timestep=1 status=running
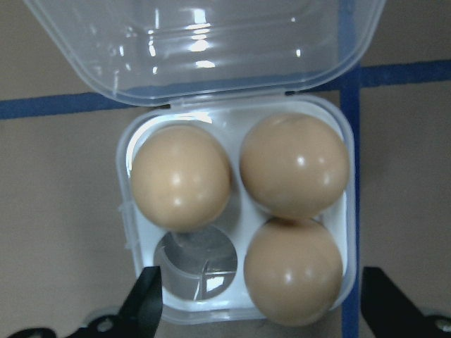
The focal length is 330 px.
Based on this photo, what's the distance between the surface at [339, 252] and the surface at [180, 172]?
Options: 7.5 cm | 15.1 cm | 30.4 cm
7.5 cm
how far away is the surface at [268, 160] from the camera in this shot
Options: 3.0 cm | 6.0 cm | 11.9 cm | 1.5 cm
11.9 cm
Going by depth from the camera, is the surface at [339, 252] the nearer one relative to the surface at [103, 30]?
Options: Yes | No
Yes
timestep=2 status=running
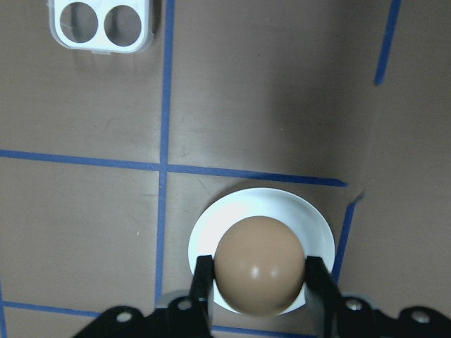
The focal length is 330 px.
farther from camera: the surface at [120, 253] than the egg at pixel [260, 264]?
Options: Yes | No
Yes
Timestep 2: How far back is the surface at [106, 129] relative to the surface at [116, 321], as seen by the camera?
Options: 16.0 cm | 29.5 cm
29.5 cm
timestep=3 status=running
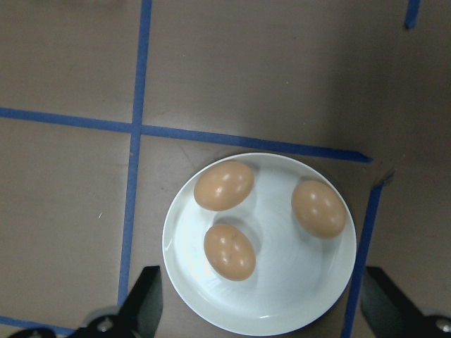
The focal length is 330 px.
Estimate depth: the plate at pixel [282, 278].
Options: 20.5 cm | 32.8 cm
32.8 cm
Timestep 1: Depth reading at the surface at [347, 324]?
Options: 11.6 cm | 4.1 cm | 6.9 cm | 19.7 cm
19.7 cm
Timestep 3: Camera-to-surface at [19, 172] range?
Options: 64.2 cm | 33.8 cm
33.8 cm
